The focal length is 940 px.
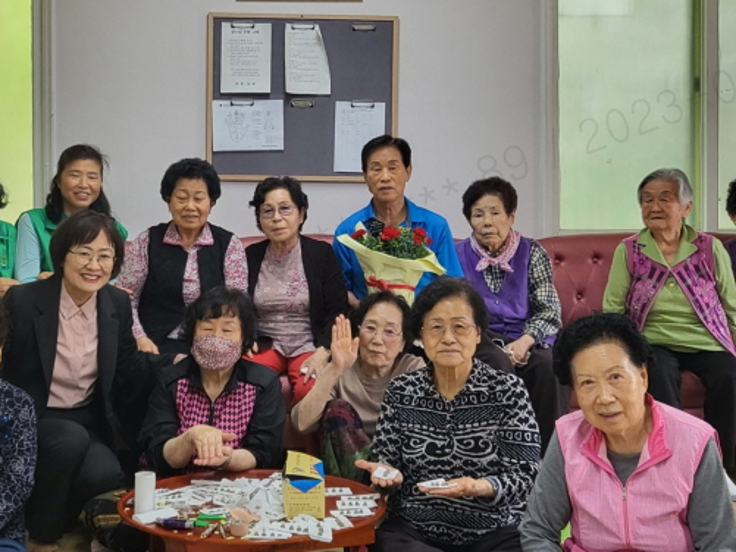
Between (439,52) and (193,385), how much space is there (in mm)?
2300

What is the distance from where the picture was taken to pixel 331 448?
2.85 meters

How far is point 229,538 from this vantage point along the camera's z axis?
2152mm

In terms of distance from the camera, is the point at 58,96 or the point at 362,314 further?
the point at 58,96

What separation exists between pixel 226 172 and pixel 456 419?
2.22 m

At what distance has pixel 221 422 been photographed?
2806mm

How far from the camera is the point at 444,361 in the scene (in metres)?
2.50

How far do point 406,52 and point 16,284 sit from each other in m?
2.15

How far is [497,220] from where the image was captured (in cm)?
364

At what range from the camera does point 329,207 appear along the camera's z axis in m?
4.45

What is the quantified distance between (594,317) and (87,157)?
85.2 inches

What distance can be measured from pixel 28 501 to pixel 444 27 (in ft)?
9.31

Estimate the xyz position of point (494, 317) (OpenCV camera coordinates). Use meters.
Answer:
(0.47, 0.16, 3.60)

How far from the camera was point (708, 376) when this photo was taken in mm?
3659

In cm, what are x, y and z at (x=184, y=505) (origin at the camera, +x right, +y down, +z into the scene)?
(-46, 58, 236)

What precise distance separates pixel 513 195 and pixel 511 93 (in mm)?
976

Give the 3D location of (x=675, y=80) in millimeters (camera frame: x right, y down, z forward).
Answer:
(1470, -944, 4675)

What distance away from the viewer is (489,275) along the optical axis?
368cm

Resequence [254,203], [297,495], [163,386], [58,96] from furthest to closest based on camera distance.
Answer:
[58,96] → [254,203] → [163,386] → [297,495]

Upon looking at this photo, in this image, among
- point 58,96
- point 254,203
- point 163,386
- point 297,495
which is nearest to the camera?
point 297,495

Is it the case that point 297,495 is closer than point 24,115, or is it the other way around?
point 297,495

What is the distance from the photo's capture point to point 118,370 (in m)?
3.09

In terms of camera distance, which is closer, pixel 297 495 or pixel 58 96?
pixel 297 495
